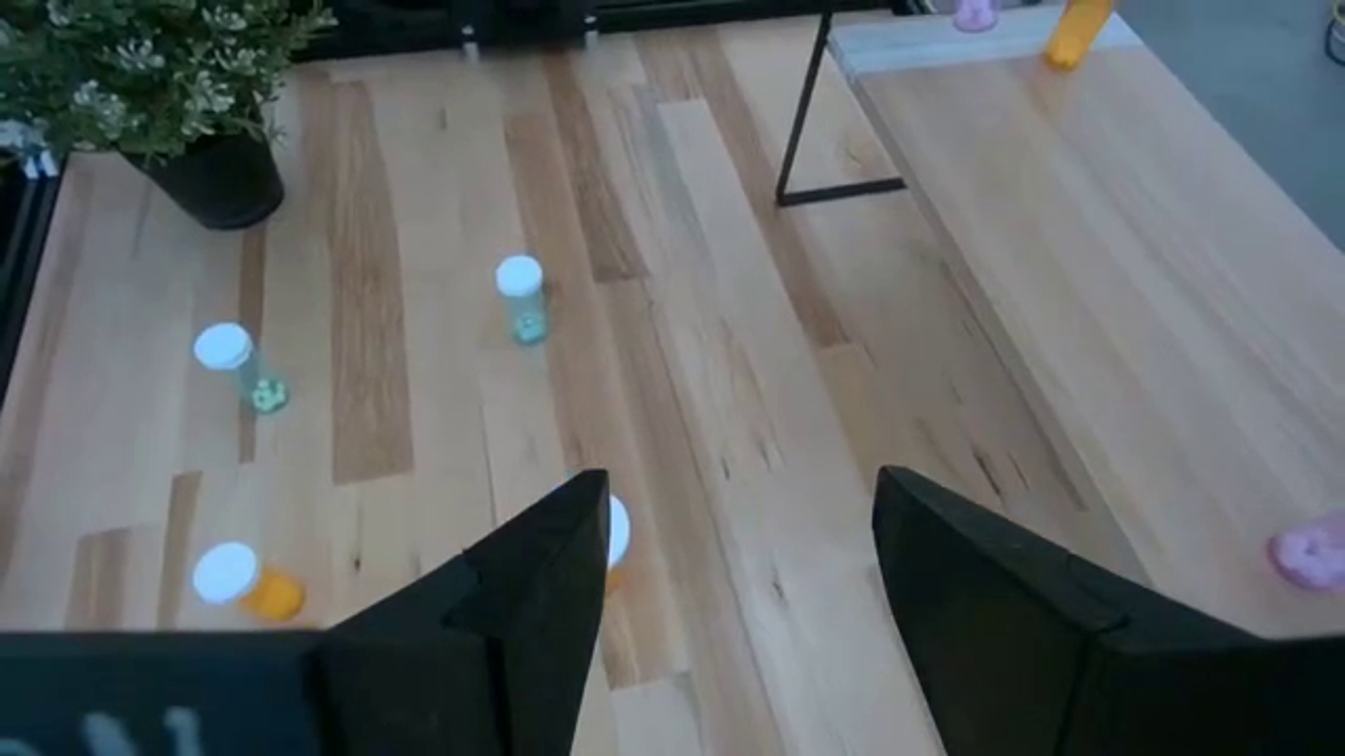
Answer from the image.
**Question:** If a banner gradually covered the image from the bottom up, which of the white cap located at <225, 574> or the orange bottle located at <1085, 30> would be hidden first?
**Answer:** the white cap

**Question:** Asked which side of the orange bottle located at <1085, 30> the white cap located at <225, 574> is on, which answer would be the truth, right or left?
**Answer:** left

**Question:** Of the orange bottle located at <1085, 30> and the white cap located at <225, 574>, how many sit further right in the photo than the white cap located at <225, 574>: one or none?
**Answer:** one

